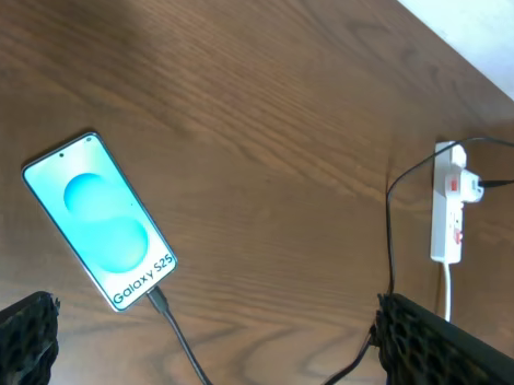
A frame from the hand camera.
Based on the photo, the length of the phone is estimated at fifteen centimetres.
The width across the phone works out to seven centimetres.
